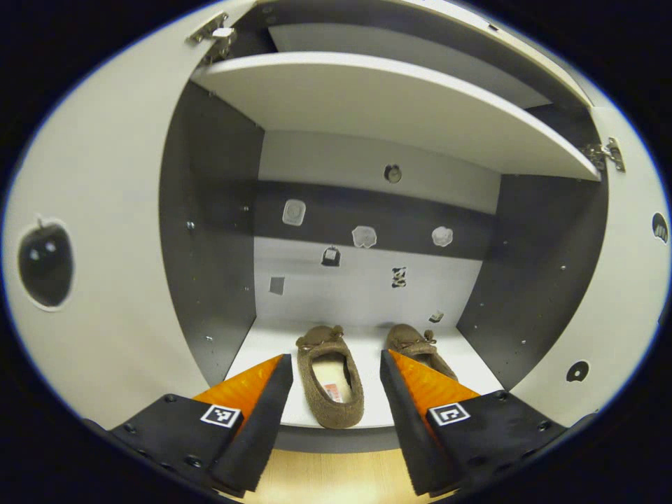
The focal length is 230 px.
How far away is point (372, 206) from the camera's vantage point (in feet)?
1.354

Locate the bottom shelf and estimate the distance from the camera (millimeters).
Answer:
[371, 343], 448 millimeters

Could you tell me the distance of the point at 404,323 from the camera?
49.7 centimetres

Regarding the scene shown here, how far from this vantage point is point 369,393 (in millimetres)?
304

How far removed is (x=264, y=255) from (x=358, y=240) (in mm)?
188

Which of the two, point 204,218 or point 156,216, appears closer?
point 156,216

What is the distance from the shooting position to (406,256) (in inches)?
17.55

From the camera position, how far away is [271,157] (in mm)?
371

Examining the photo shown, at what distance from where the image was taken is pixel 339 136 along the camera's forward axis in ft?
1.169

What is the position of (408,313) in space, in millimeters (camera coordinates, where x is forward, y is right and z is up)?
(488, 170, -162)

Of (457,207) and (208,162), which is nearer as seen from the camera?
(208,162)

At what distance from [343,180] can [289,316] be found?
1.127ft

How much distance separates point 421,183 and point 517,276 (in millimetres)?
288

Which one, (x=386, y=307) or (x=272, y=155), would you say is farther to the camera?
(x=386, y=307)

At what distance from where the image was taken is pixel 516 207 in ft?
1.128

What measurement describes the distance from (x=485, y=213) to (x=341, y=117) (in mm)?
390

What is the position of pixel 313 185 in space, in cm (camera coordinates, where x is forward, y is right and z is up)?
(39.4, -4.2, 14.0)

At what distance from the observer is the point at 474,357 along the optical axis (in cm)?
37.9
